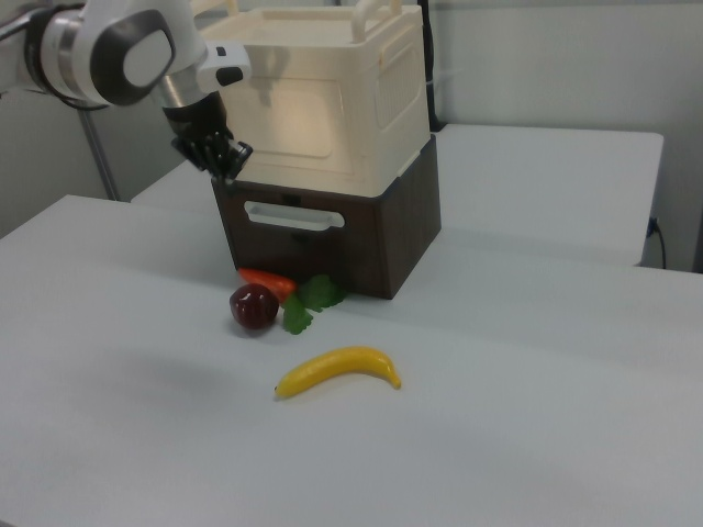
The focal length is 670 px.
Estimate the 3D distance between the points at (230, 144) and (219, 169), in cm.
5.9
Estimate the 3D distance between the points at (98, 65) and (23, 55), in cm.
10.4
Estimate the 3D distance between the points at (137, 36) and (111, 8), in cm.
3.9
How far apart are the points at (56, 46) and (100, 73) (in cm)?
6.0
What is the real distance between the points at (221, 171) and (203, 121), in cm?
10.2
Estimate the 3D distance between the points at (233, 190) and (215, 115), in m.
0.139
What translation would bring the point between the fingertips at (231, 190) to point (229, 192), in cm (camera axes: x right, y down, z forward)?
-0.1, 0.5, -1.4
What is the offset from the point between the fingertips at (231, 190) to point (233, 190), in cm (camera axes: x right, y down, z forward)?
0.6, 0.2, -1.7
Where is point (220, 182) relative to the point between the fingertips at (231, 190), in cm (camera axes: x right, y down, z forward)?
-1.2, -0.9, -2.3
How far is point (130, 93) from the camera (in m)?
0.716
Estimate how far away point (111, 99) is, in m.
0.711
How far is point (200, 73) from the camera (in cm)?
80.3
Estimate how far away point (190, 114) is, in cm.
84.0
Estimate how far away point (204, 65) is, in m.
0.805
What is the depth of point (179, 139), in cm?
94.1
